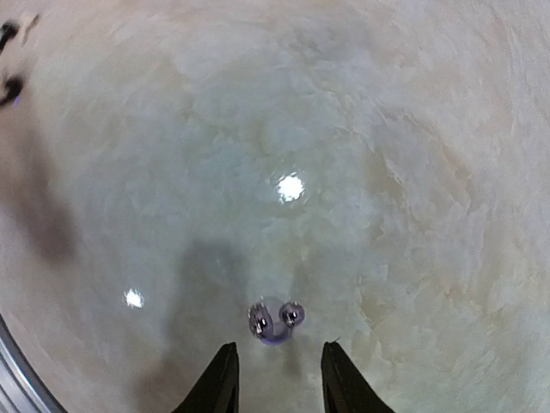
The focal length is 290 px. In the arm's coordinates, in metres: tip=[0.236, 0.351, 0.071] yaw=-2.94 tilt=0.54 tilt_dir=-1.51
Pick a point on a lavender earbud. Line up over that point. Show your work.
Lavender earbud: at (273, 320)
Spot straight below the gripper: (270, 312)
Error right in the image ≈ 0.002 m
Error up in the image ≈ -0.005 m
Image right, in the arm's axes = (cos(yaw), sin(yaw)) = (cos(-2.94), sin(-2.94)) = (-0.980, -0.200)
Image up, in the arm's axes = (-sin(yaw), cos(yaw)) = (0.200, -0.980)
Move = error right · image right + error up · image up = 0.002 · (-0.980, -0.200) + (-0.005) · (0.200, -0.980) = (-0.003, 0.004) m
New position = tip + move = (0.236, 0.351) + (-0.003, 0.004) = (0.233, 0.355) m
Length of the move = √((-0.003)² + 0.004²) = 0.005 m
Lined up already (within 0.02 m)? 0.005 < 0.02, so yes
